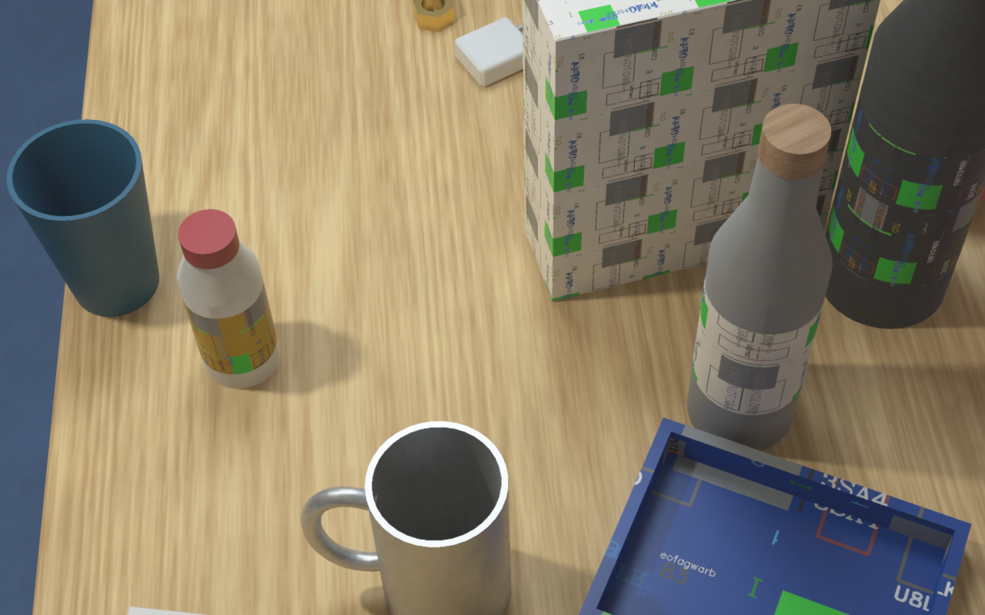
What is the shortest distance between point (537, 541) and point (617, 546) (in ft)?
0.165

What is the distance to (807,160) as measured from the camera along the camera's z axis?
0.669 m

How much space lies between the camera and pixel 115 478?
0.843 meters

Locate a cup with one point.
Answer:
[99, 239]

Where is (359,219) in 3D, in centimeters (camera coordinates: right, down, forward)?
(-8.2, -5.5, 94.8)

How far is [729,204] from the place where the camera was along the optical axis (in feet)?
2.885

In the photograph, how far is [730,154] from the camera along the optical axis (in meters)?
0.843

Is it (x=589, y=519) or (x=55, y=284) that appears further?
(x=55, y=284)

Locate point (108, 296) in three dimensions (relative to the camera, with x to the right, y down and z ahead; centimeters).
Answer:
(-22.4, -0.6, 88.8)

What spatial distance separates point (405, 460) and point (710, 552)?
178mm

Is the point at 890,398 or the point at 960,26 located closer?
the point at 960,26

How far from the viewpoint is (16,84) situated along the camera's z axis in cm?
194.7

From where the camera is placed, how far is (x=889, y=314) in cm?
87.8

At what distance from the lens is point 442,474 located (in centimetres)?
76.2

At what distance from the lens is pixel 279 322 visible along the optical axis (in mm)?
903

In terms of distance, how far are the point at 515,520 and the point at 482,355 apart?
109mm

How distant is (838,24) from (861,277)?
15.5 centimetres

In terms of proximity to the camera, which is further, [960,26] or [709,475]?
[709,475]

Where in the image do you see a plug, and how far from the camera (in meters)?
(492, 51), 1.007 meters
